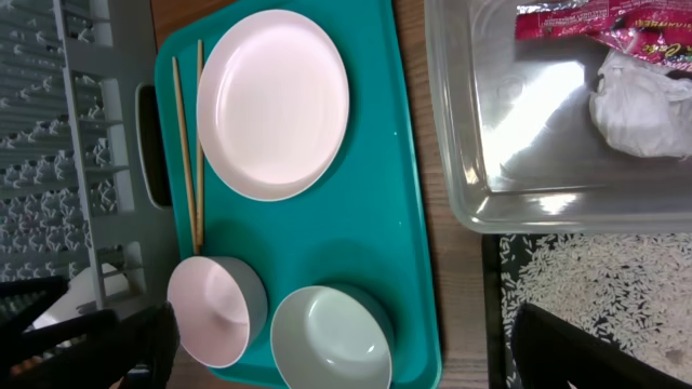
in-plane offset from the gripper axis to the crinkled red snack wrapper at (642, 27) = Right: 17.6 centimeters, then up: 7.5 centimeters.
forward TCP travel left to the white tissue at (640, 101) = 14.3 centimeters.
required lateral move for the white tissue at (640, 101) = Right.
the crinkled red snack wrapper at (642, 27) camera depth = 20.5 centimeters.
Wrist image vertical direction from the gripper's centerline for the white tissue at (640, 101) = Up.
